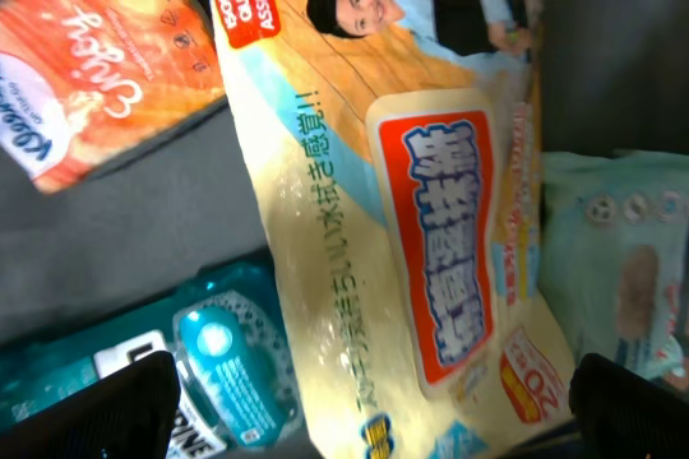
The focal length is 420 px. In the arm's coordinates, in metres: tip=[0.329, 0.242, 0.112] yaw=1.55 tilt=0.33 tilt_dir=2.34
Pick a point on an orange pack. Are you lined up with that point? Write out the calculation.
Orange pack: pixel (89, 72)
Spot straight below the gripper: (345, 321)
Gap right in the image: about -0.073 m
Gap up in the image: about 0.073 m
Image right, in the arm's axes = (cos(yaw), sin(yaw)) = (cos(1.55), sin(1.55)) = (0.021, 1.000)
Image up, in the arm's axes = (-sin(yaw), cos(yaw)) = (-1.000, 0.021)
Move = gap right * image right + gap up * image up = -0.073 * (0.021, 1.000) + 0.073 * (-1.000, 0.021) = (-0.075, -0.071) m
New position = tip + move = (0.329, 0.242) + (-0.075, -0.071) = (0.254, 0.171) m
Length of the move = sqrt((-0.075)^2 + (-0.071)^2) = 0.103 m
Lined up (within 0.02 m)? 0.103 >= 0.02, so no
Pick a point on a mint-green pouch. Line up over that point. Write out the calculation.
Mint-green pouch: pixel (622, 202)
Spot straight below the gripper: (345, 321)
Gap right in the image: about 0.122 m
Gap up in the image: about 0.029 m
Image right, in the arm's axes = (cos(yaw), sin(yaw)) = (cos(1.55), sin(1.55)) = (0.021, 1.000)
Image up, in the arm's axes = (-sin(yaw), cos(yaw)) = (-1.000, 0.021)
Move = gap right * image right + gap up * image up = 0.122 * (0.021, 1.000) + 0.029 * (-1.000, 0.021) = (-0.026, 0.123) m
New position = tip + move = (0.329, 0.242) + (-0.026, 0.123) = (0.303, 0.365) m
Length of the move = sqrt((-0.026)^2 + 0.123^2) = 0.126 m
Already lined up (within 0.02 m)? 0.126 >= 0.02, so no
